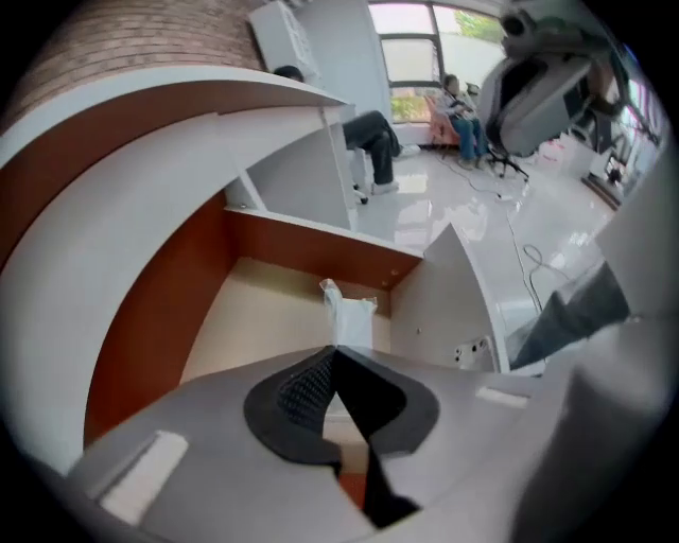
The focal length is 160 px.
Range to the point at (464, 265)? In mm, please.
Answer: about 133 millimeters
From the viewpoint of this shot, is the point at (255, 328) under 90 millimeters away?
Answer: nope
Out of the point at (446, 163) and the point at (378, 155), which is closer in?
Answer: the point at (378, 155)
